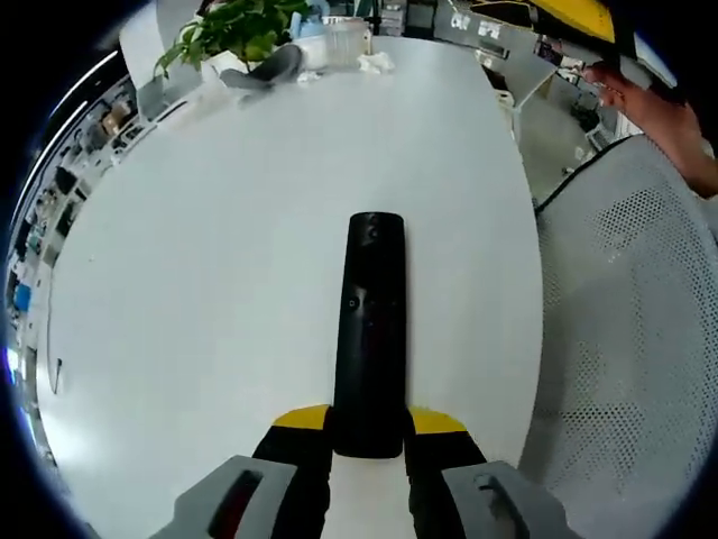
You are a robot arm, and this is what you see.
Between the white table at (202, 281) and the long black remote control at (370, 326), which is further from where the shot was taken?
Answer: The white table.
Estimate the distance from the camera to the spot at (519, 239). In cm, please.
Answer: Approximately 16.7 cm.
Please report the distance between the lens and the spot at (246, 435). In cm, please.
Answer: Approximately 11.3 cm.
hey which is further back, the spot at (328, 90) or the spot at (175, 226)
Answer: The spot at (328, 90).
